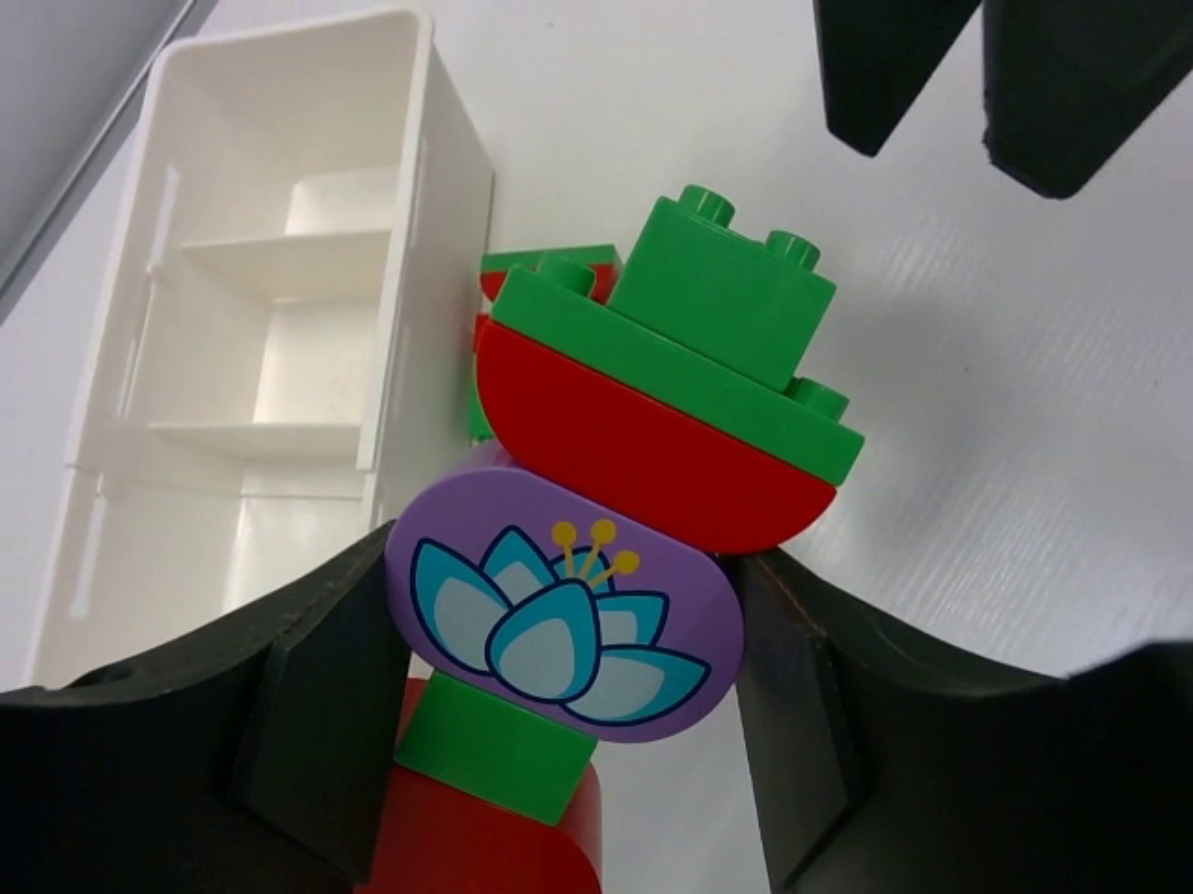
Prompt: If a slot were cut just big enough for the purple flower-printed brick at (x=535, y=595) to pass through lying flat, could the green brick at (x=470, y=740) also pass through it?
Response: yes

Prompt: If someone assumed the purple flower-printed brick at (x=535, y=595) was exactly as large as the green brick at (x=470, y=740), would they underestimate or overestimate the size of the purple flower-printed brick at (x=535, y=595)?
Response: underestimate

